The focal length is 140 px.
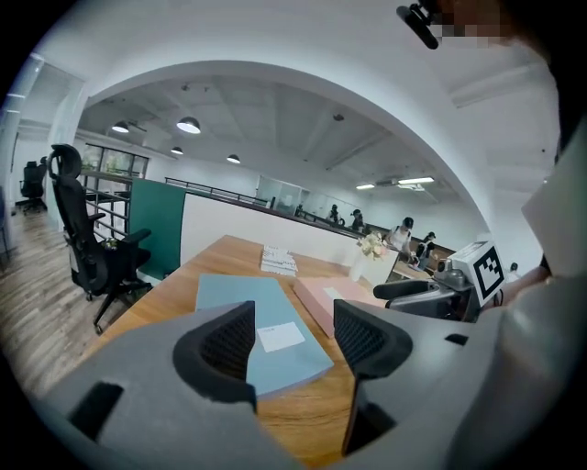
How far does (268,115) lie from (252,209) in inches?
158.23

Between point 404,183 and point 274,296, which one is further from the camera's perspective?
point 404,183

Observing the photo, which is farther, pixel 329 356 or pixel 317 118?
pixel 317 118

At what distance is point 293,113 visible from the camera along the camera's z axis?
9.722 ft

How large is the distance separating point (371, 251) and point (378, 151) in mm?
4101

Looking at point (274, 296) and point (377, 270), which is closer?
point (274, 296)

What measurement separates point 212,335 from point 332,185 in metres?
6.48

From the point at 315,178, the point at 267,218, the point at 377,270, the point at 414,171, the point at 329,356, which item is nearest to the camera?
the point at 329,356

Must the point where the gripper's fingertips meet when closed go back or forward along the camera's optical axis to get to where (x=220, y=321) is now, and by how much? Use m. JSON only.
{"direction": "back", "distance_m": 0.049}

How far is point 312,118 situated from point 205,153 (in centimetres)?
453.6

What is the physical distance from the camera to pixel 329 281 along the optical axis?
54.9 cm

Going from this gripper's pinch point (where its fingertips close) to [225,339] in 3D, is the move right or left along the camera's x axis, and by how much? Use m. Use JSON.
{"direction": "left", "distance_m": 0.045}

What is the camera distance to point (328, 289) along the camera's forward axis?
0.48 m

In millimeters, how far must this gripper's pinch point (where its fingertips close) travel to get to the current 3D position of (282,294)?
308

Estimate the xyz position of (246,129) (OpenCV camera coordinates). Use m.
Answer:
(-1.682, -3.699, 4.149)

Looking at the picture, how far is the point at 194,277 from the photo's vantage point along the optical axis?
392mm

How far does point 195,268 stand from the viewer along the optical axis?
0.44 meters

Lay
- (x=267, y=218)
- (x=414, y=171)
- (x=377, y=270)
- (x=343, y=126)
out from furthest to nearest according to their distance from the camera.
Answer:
(x=414, y=171) → (x=343, y=126) → (x=377, y=270) → (x=267, y=218)

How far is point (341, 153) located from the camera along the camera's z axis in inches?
169.72

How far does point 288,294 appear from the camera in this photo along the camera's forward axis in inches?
19.22

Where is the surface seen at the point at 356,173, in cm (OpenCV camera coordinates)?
(264.6, -250.7, 523.5)

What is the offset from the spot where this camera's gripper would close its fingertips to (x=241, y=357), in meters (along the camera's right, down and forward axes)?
(-0.042, 0.029, -0.040)

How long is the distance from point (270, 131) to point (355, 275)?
513.1 centimetres

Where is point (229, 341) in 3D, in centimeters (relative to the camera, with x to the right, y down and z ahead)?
(-3.6, 6.1, 6.2)

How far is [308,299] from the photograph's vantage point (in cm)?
43.2

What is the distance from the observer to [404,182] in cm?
342.3

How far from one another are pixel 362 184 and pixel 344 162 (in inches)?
55.67
